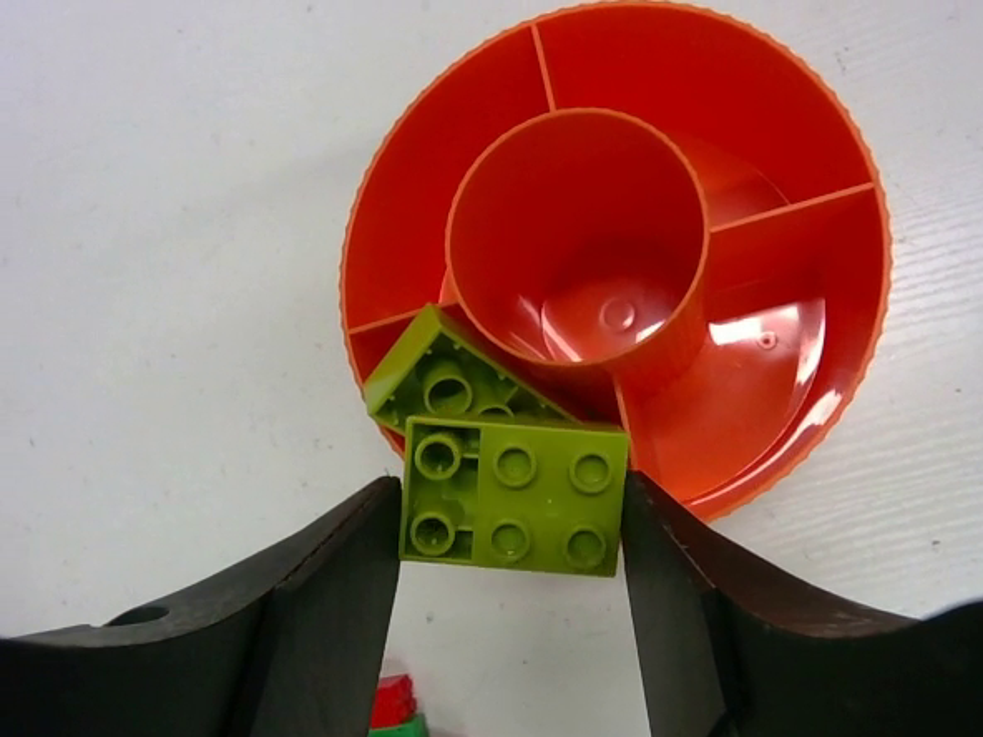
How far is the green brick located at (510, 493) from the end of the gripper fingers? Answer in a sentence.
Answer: The Euclidean distance from the gripper fingertips to the green brick located at (510, 493) is 1.2 cm.
